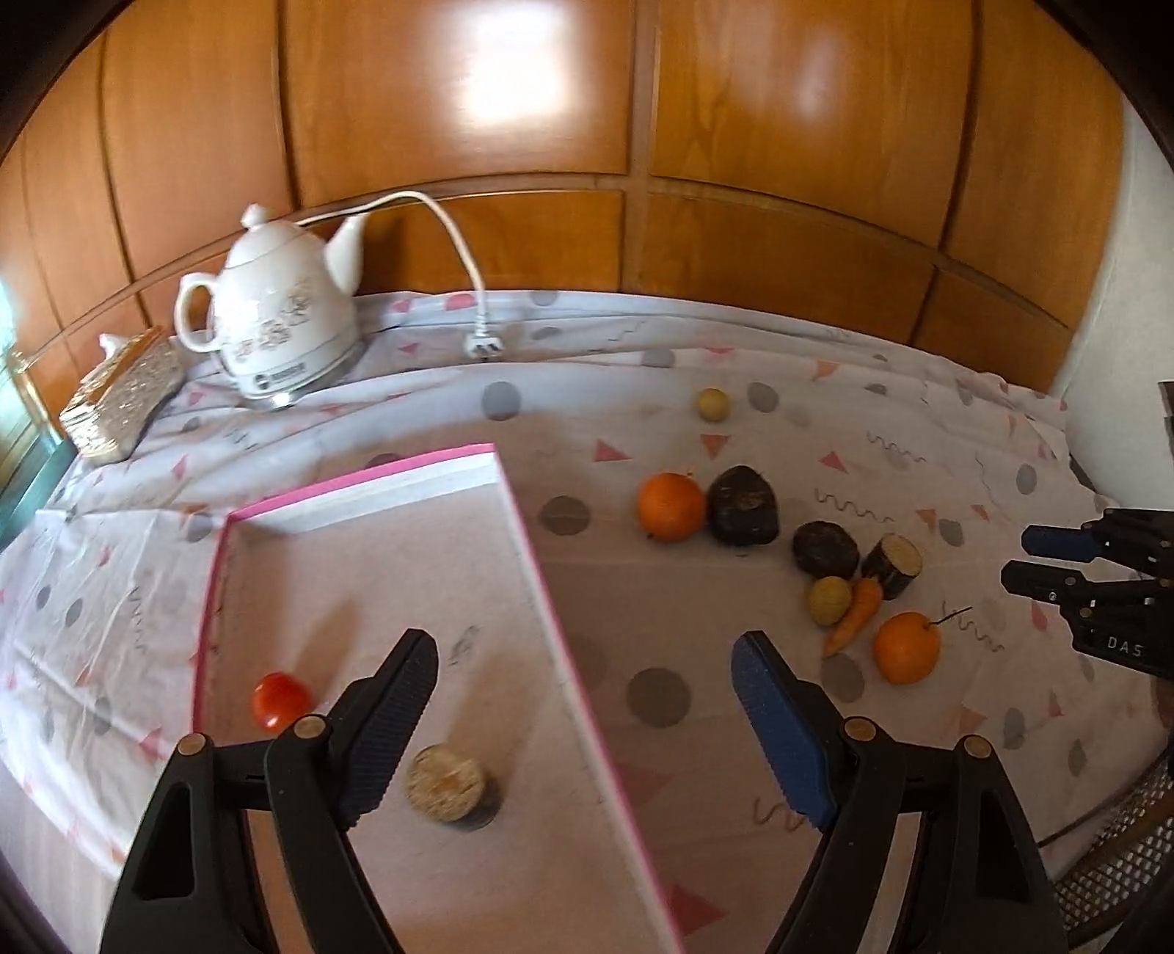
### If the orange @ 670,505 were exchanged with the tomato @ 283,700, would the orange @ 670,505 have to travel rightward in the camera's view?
no

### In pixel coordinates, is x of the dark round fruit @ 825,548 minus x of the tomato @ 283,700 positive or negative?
positive

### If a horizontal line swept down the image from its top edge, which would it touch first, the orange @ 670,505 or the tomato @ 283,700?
the orange

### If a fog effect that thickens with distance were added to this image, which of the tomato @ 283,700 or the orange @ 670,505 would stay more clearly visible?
the tomato

